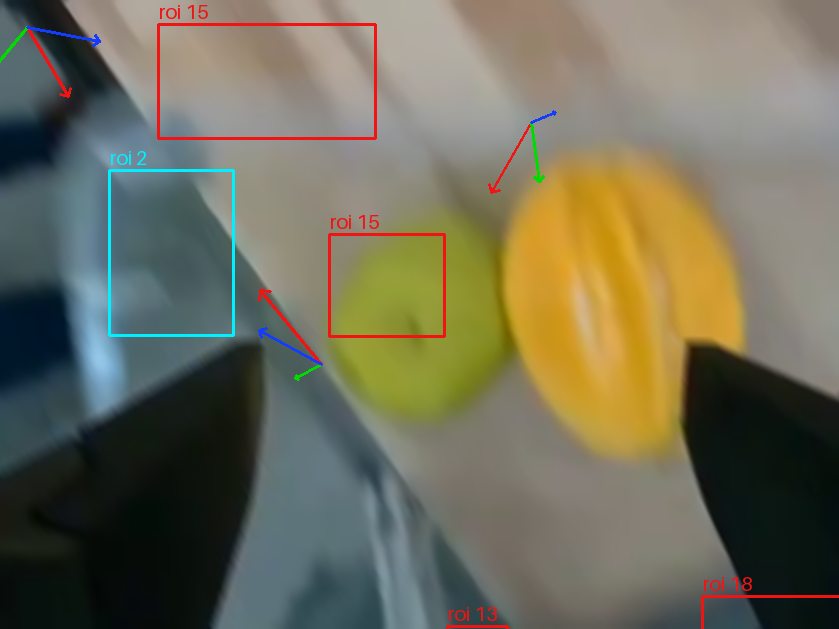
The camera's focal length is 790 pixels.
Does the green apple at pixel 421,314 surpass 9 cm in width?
nope

